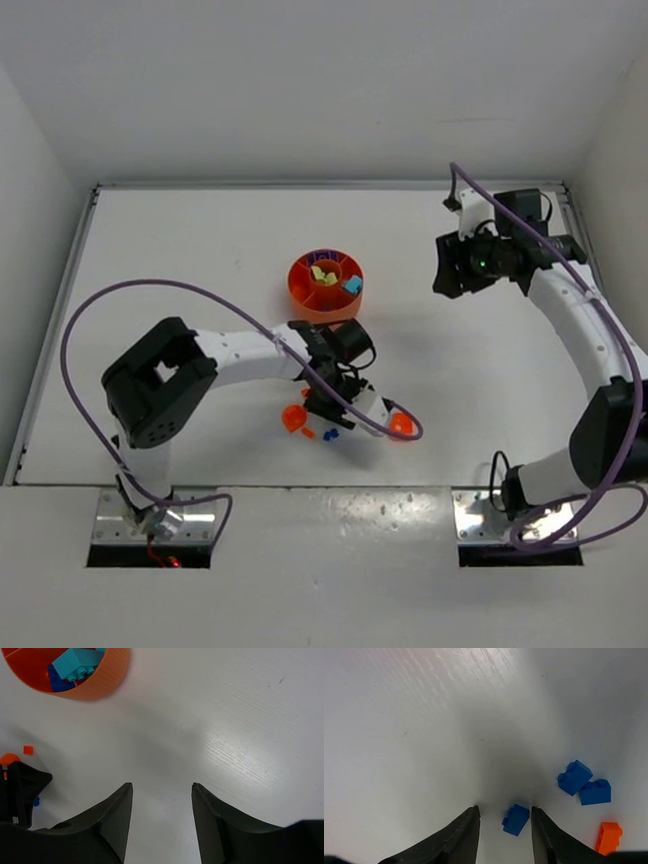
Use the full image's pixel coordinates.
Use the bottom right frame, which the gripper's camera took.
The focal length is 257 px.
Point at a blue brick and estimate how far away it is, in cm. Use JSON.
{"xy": [515, 819], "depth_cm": 14.9}
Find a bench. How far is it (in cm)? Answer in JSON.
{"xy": [402, 723], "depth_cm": 12.9}
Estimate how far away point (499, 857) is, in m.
0.169
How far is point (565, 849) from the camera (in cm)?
8.5
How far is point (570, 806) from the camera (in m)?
0.147
